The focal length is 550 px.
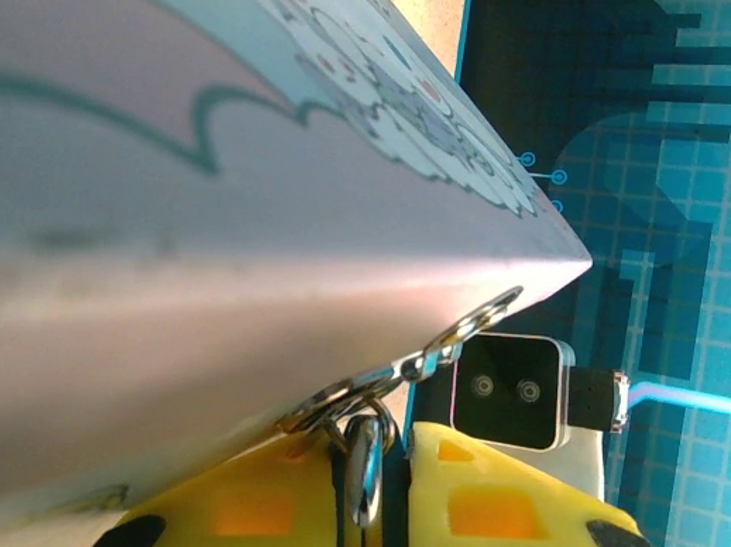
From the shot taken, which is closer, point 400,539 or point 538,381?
point 400,539

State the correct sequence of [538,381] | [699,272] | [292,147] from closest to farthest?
[292,147], [538,381], [699,272]

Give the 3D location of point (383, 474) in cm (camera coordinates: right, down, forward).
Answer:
(0.2, 2.7, 7.4)

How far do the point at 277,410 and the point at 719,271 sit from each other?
656mm

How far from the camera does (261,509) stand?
6.8cm

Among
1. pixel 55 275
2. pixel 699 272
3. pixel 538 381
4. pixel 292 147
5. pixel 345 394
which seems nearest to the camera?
pixel 55 275

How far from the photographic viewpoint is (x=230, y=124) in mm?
52

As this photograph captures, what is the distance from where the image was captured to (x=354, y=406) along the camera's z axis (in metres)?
0.088

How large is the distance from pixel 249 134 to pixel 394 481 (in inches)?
1.93

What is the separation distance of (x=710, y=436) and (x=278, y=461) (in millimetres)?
662

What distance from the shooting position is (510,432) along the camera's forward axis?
0.689ft

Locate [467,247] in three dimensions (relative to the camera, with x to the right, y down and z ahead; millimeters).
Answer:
(15, -4, 79)

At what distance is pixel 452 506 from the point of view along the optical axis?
6.7 cm

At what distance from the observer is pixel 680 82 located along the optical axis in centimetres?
60.9

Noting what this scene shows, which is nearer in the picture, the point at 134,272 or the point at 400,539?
the point at 134,272

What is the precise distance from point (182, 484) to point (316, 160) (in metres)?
0.045

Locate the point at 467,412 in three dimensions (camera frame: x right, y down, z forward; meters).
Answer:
(0.040, 0.054, 0.217)

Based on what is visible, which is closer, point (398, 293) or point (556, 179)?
point (398, 293)

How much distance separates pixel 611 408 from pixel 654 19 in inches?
23.17

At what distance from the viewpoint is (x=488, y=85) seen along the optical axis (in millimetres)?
686

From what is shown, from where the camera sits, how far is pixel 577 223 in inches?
25.48

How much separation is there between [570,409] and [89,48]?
0.680 ft

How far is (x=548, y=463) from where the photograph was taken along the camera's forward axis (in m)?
0.210
